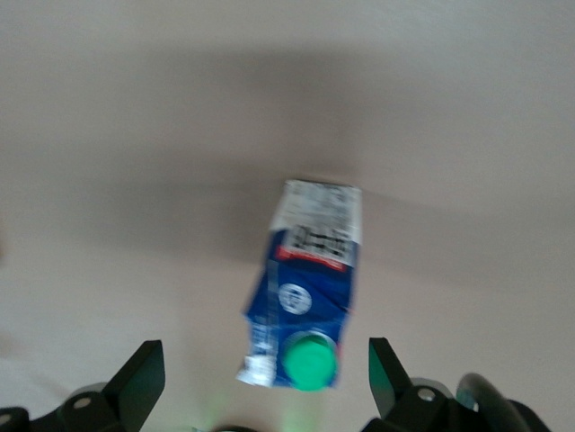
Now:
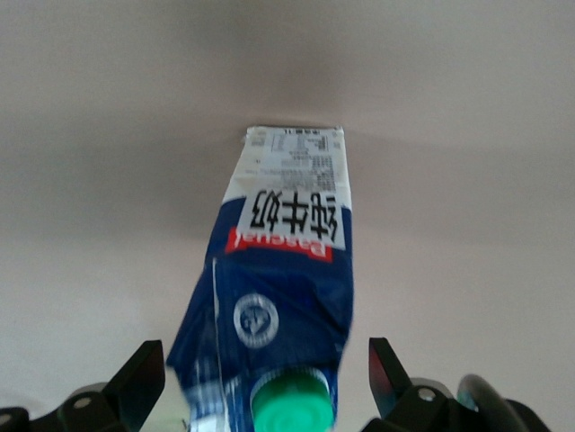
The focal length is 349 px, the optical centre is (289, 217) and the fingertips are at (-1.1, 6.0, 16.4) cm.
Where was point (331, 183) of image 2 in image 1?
[346, 225]
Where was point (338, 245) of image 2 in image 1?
[347, 263]
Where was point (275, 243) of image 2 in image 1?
[307, 257]
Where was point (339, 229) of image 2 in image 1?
[348, 254]
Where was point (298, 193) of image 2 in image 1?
[324, 230]
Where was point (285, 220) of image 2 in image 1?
[314, 244]
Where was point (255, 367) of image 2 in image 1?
[291, 325]
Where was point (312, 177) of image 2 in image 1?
[333, 220]
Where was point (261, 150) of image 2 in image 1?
[299, 198]
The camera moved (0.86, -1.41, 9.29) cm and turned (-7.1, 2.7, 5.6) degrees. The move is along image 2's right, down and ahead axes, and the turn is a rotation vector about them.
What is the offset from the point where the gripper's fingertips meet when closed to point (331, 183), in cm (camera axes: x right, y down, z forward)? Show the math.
Same point in image 1: (346, 225)
Lens distortion: small
With the camera's turn undone = (346, 225) rotated by (7.1, -2.7, -5.6) degrees = (328, 177)
Parallax in y = 177 - 183 = -6 px, too small to triangulate
Estimated depth ≈ 19.5 cm
Right of the camera = (x - centre x) × depth / focal length = (331 - 289) × 19.5 / 349 = 2.3 cm
Down from the camera = (y - centre y) × depth / focal length = (183 - 217) × 19.5 / 349 = -1.9 cm
Offset = (right, down, depth) - fingertips = (2.3, -1.9, 19.5) - (-1.1, 6.0, 16.4) = (3.4, -7.9, 3.1) cm
Would closing now pinch that exact spot? no
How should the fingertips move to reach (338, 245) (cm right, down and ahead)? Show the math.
Same point in image 1: (347, 263)
Lens distortion: small
With the camera's turn undone = (347, 263) rotated by (7.1, -2.7, -5.6) degrees = (332, 214)
Parallax in y = 214 - 245 = -31 px
Pixels from centre = 214 - 217 = -3 px
Depth = (focal length × move down - pixels from centre × move ahead) / parallax = (349 × (-1.41) - (-3) × 9.29) / (-31) = (-492.09 - (-27.87)) / (-31) = -464.22 / (-31) = 15.0 cm
Right of the camera = (x - centre x) × depth / focal length = (338 - 289) × 15.0 / 349 = 2.1 cm
Down from the camera = (y - centre y) × depth / focal length = (245 - 217) × 15.0 / 349 = 1.2 cm
Offset = (right, down, depth) - fingertips = (2.1, 1.2, 15.0) - (-1.1, 6.0, 16.4) = (3.2, -4.8, -1.4) cm
Would closing now pinch that exact spot? no
